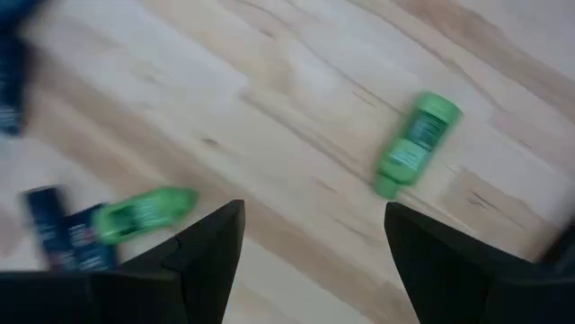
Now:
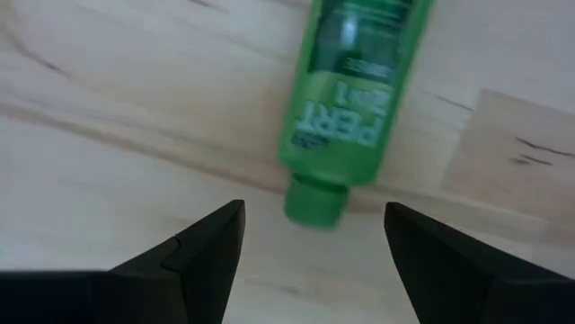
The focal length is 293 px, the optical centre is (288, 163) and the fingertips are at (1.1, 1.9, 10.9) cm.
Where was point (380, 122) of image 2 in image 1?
[419, 162]
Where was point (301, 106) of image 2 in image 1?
[393, 148]
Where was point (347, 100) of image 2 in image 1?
[412, 151]
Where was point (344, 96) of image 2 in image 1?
[411, 149]
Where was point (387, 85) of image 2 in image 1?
[427, 150]
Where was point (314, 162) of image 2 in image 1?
[391, 169]
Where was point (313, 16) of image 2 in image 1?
[408, 122]
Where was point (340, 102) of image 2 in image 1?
[409, 151]
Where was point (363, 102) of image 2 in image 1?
[417, 153]
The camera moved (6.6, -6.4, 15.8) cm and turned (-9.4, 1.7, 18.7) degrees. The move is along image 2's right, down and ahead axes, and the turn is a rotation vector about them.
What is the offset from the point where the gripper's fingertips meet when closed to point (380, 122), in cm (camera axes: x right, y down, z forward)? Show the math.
In image 1: (419, 162)
Lens distortion: small
Corrected for the turn = (419, 162) rotated by (9.4, -1.7, -18.7) degrees = (397, 73)
Shift in y = 73 - 122 = -49 px
Pixels from centre = 73 - 163 = -90 px
Depth = (focal length × move down - pixels from centre × move ahead) / shift = (293 × (-6.4) - (-90) × 15.8) / (-49) = (-1875.2 - (-1422)) / (-49) = -453.2 / (-49) = 9.2 cm
Right of the camera = (x - centre x) × depth / focal length = (380 - 288) × 9.2 / 293 = 2.9 cm
Down from the camera = (y - centre y) × depth / focal length = (122 - 163) × 9.2 / 293 = -1.3 cm
From the fingertips = (right, down, depth) - fingertips = (2.9, -1.3, 9.2) - (1.1, 1.9, 10.9) = (1.8, -3.2, -1.7) cm
Between the fingers? no
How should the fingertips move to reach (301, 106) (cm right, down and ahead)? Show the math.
In image 1: (393, 148)
Lens distortion: small
Corrected for the turn = (393, 148) rotated by (9.4, -1.7, -18.7) degrees = (368, 68)
Shift in x = 368 - 301 = 67 px
Pixels from centre = 368 - 288 = 80 px
Depth = (focal length × move right - pixels from centre × move ahead) / shift = (293 × 6.6 - 80 × 15.8) / 67 = (1933.8 - 1264) / 67 = 669.8 / 67 = 10.0 cm
Right of the camera = (x - centre x) × depth / focal length = (301 - 288) × 10.0 / 293 = 0.4 cm
Down from the camera = (y - centre y) × depth / focal length = (106 - 163) × 10.0 / 293 = -1.9 cm
From the fingertips = (right, down, depth) - fingertips = (0.4, -1.9, 10.0) - (1.1, 1.9, 10.9) = (-0.7, -3.8, -0.9) cm
Between the fingers? no
